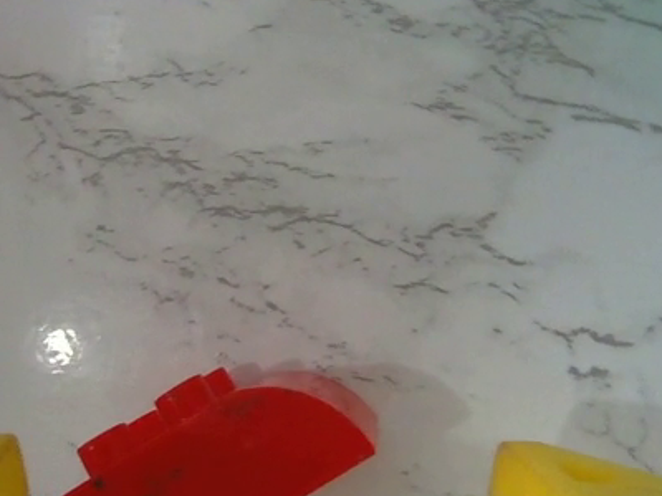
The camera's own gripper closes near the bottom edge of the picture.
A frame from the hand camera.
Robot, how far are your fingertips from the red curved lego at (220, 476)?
0.020 metres
